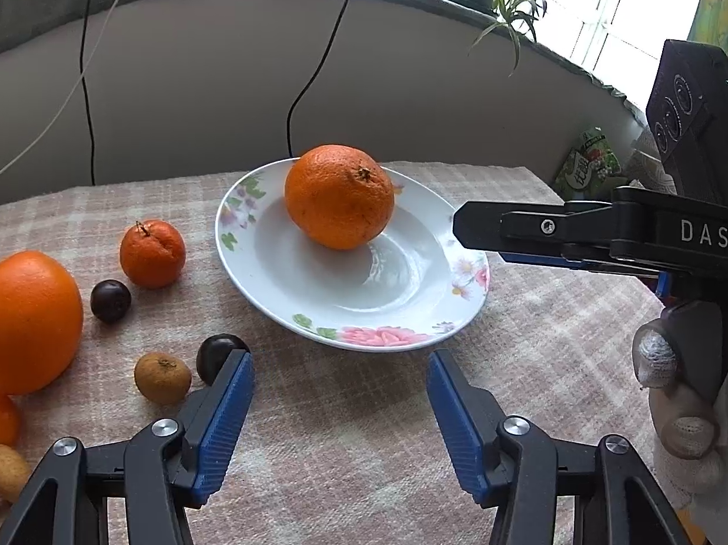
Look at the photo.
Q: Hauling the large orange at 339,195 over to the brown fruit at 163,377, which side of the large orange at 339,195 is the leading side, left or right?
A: left
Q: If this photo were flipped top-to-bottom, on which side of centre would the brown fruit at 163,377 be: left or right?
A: left
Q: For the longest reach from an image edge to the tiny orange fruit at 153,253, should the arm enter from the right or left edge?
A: right
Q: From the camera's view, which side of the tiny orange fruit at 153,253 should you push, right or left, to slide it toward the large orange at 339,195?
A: left
